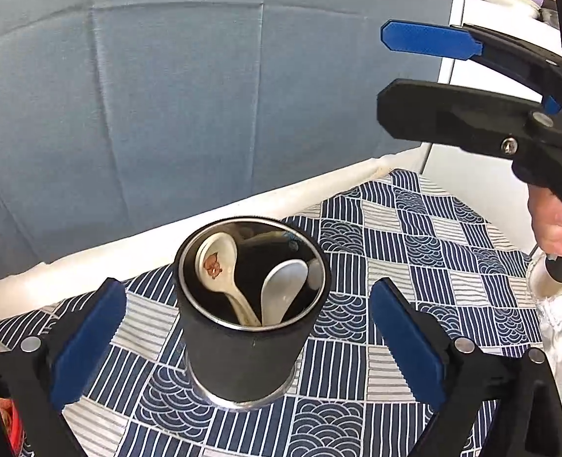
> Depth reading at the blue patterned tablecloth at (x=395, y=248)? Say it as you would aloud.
Nineteen inches.
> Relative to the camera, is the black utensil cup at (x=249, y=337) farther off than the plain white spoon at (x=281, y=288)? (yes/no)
No.
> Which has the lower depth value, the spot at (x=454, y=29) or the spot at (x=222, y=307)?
The spot at (x=454, y=29).
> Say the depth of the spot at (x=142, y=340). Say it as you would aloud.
Twelve inches.
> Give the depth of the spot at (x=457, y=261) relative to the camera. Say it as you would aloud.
Eighteen inches.
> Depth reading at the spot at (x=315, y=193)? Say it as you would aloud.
Twenty-two inches.
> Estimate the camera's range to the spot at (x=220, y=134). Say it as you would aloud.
Fifteen inches.
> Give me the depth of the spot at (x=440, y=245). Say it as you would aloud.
Nineteen inches.
